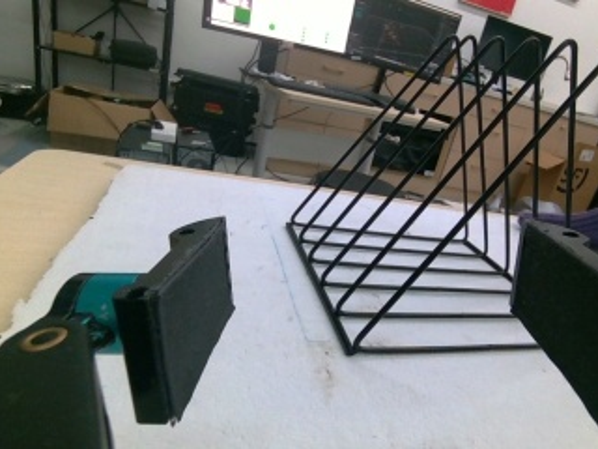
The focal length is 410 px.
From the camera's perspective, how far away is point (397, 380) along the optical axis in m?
0.21

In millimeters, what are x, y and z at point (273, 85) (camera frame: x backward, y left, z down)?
(-1542, 91, -525)

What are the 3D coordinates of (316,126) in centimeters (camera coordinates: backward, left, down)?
(-209.0, -9.6, -50.5)

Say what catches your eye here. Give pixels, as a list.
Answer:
- black wire rack (460, 186)

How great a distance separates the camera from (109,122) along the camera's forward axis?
2.30m

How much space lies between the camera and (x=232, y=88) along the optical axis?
2.74 m

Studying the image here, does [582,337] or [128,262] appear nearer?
[582,337]

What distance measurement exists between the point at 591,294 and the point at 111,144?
2544mm

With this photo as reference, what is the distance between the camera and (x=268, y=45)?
176.5 centimetres

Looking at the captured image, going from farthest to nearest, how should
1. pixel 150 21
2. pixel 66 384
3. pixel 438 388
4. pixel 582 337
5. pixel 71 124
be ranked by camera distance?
pixel 150 21, pixel 71 124, pixel 438 388, pixel 582 337, pixel 66 384

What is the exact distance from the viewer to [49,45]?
100.80 inches

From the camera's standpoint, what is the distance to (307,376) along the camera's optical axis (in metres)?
0.20

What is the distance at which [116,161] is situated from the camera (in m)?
0.47

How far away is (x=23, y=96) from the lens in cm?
263.1

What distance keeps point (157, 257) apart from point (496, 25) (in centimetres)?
352.8

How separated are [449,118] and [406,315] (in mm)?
2832

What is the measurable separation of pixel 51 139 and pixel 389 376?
2.58 m

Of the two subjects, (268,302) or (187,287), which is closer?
(187,287)
